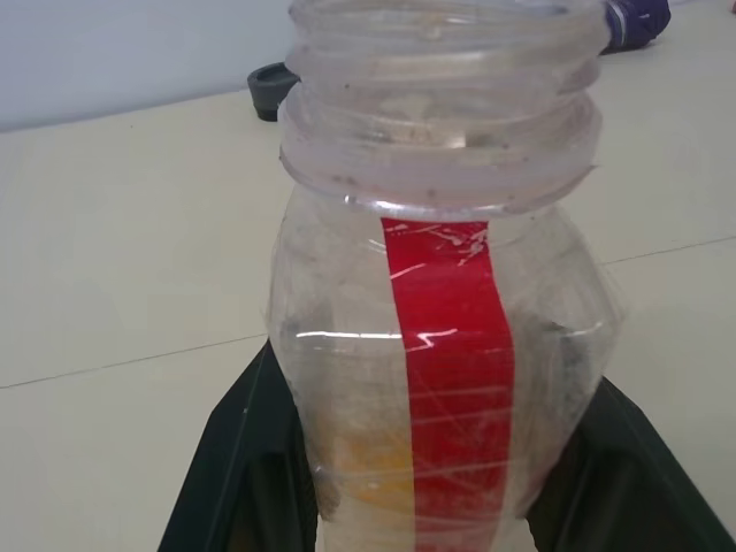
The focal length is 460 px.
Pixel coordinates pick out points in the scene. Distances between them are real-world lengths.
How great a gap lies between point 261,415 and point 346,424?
0.039ft

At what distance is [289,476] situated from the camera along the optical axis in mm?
61

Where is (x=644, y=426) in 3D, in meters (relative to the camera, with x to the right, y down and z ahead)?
(0.041, 0.022, 0.068)

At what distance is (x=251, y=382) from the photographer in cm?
6.9

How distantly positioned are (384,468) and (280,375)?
0.067 ft

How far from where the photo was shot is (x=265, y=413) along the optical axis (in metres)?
0.06

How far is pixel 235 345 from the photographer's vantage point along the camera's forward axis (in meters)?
0.22

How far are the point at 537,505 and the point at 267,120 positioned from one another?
0.41 metres

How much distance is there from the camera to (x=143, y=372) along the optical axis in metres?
0.21

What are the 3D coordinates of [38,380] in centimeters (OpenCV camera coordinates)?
(-16.2, 4.9, 21.8)

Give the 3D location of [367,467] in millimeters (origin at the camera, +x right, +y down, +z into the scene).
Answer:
(-1, 27, 64)

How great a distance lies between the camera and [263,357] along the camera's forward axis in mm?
73

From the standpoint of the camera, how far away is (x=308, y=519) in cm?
6.8

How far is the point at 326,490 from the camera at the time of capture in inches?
2.67

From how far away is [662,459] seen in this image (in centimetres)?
6.4

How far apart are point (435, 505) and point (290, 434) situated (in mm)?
24
